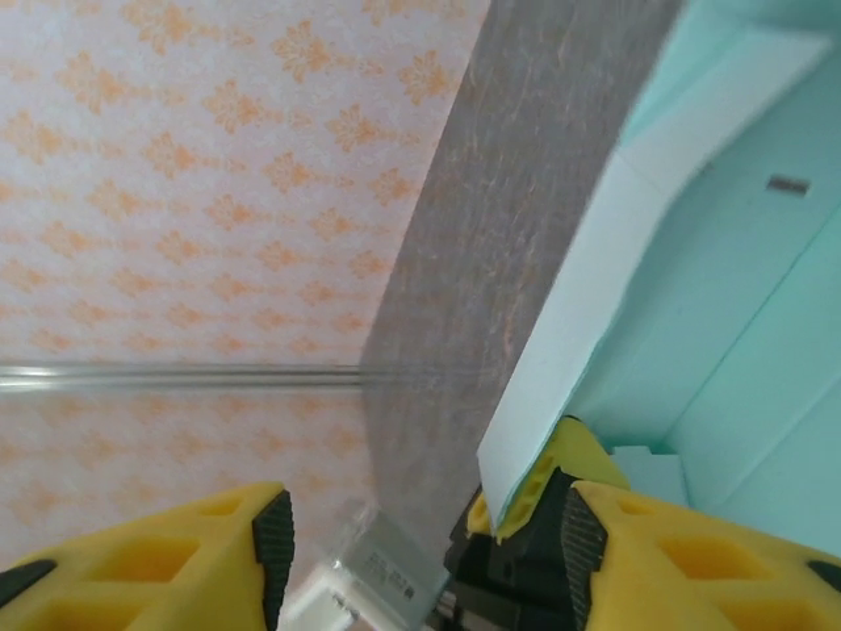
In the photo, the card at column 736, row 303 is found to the right of the gripper.
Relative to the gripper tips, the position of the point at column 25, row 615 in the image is lower.
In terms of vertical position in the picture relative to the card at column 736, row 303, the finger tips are further down.
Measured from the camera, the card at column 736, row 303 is 206 mm away.
